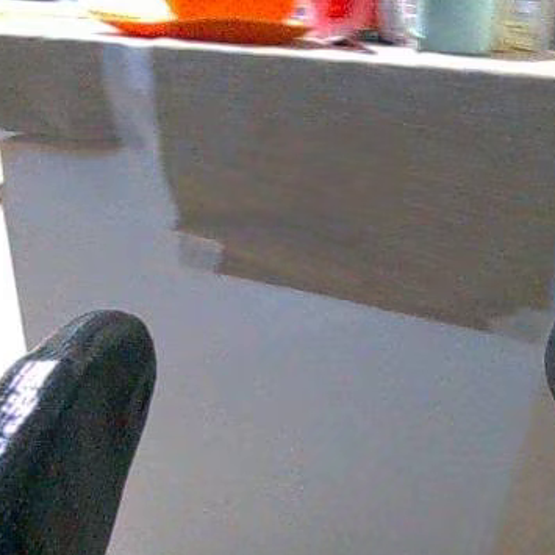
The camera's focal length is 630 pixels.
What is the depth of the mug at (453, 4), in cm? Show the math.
Physical size: about 7.6 cm
Opposite edges: (420, 0), (499, 10)
Apparent size = sqrt((499 - 420)^2 + (10 - 0)^2) = 80 px
Depth = focal length * physical size / apparent size = 630 * 7.6 / 80 = 59.9 cm
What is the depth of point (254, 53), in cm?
47.9
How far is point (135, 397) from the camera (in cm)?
9.5
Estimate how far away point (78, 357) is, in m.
0.079
